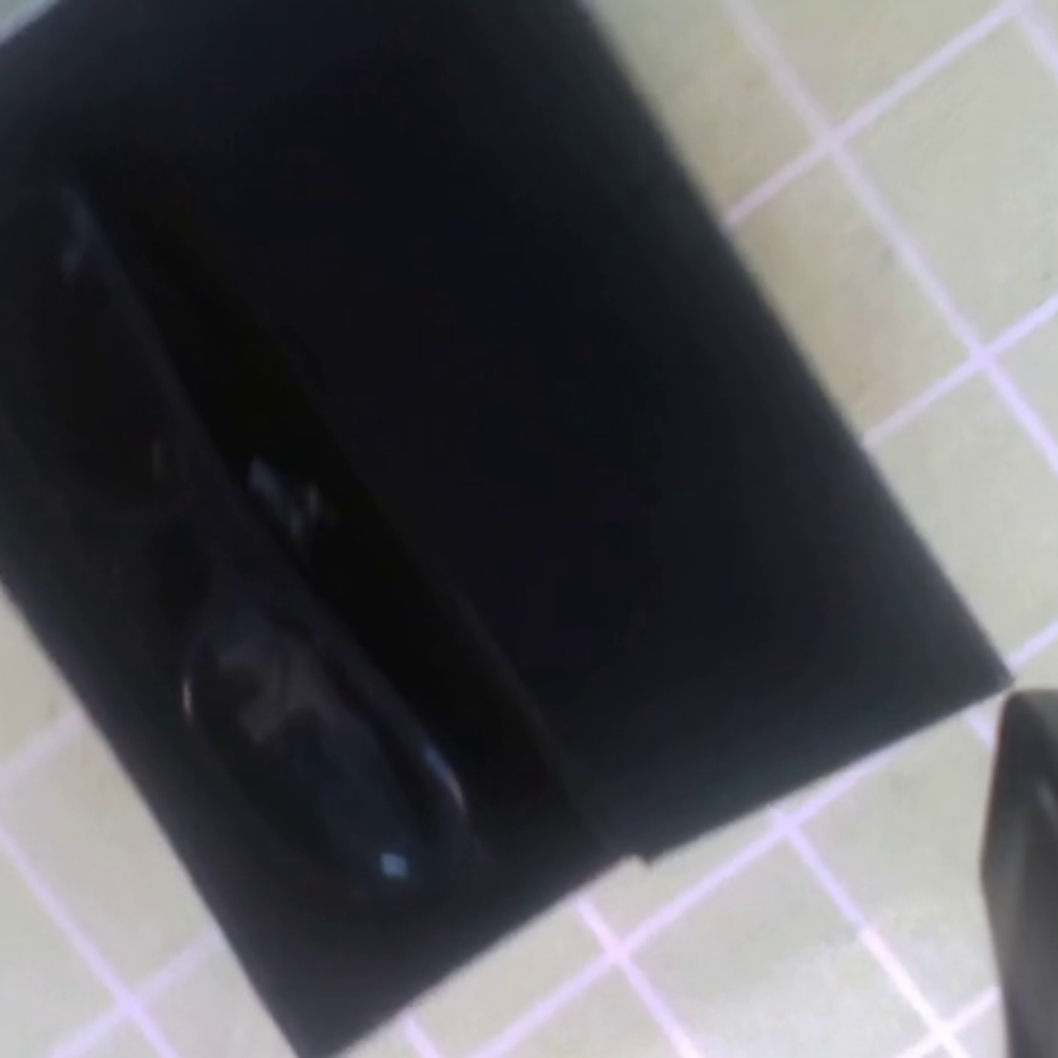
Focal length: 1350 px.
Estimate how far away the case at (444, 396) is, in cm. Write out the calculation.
True size ≈ 12.7 cm
Edges: (46, 651), (716, 223)
Size in the image = sqrt((716 - 46)^2 + (651 - 223)^2) = 795 px
Depth = focal length * true size / size in the image = 1350 * 12.7 / 795 = 21.6 cm
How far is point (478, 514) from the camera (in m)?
0.21
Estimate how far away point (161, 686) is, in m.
0.22
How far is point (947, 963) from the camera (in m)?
0.26
